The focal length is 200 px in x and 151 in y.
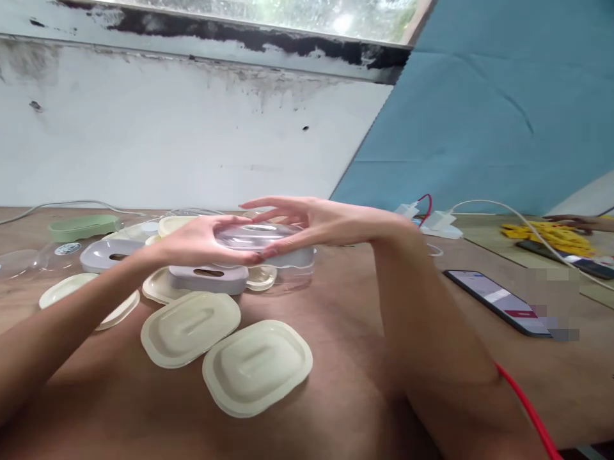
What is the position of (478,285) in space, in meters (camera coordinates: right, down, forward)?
(0.317, 0.148, 0.562)

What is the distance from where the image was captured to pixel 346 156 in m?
0.620

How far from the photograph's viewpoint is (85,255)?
23.5cm

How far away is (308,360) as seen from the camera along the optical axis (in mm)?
272

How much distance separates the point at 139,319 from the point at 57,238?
0.954 feet

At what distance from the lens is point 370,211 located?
0.760 ft

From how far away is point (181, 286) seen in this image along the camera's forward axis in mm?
269

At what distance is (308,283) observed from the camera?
413 millimetres

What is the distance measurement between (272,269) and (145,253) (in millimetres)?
242

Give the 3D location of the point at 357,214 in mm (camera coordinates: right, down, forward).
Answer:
(44, -19, 227)

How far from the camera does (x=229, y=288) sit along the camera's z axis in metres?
0.295

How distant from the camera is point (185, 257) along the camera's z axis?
18.5cm

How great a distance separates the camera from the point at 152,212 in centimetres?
42.3

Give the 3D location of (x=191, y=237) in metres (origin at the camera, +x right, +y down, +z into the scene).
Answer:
(-0.126, 0.012, 0.202)

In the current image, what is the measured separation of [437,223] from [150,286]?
2.555 feet

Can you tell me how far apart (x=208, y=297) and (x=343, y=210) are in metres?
0.242
